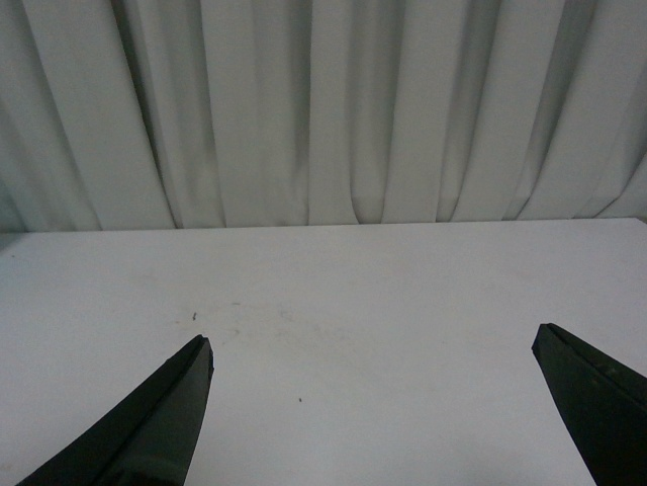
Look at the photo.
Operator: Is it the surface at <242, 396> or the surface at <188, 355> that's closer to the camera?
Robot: The surface at <188, 355>
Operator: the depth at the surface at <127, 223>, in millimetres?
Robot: 644 mm
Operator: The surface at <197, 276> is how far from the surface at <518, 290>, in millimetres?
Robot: 444 mm
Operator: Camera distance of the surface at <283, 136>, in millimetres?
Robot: 562 mm
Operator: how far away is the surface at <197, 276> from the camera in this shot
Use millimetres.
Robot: 567 mm
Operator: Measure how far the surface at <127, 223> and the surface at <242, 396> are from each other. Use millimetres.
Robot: 384 mm
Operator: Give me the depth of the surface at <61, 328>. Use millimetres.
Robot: 495 mm
